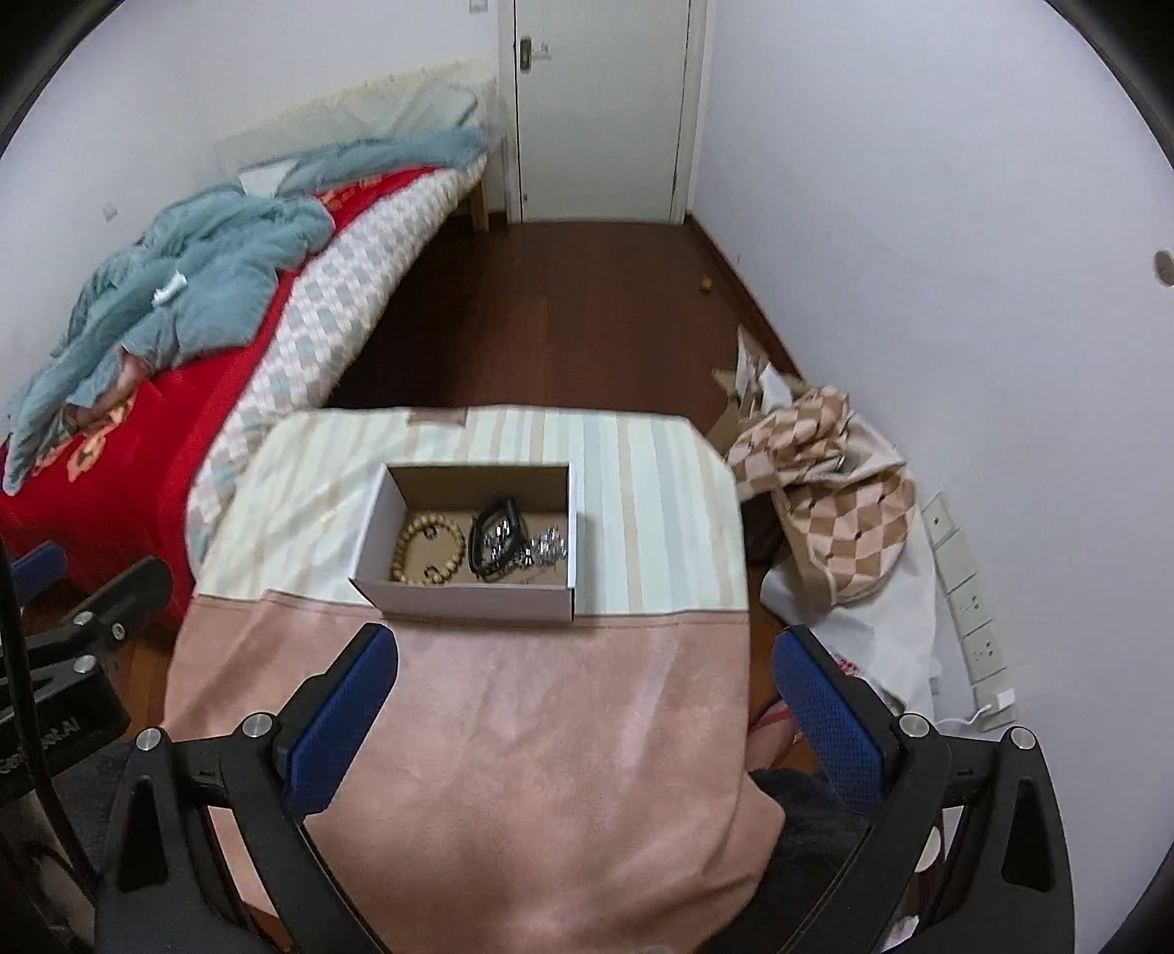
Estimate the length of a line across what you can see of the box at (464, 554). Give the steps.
True size ≈ 14.0 cm
Opposite edges: (464, 465), (464, 619)
Apparent size = 619 - 465 = 154 px
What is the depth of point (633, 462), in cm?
49.4
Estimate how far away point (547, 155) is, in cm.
177.7
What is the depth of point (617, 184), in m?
1.932
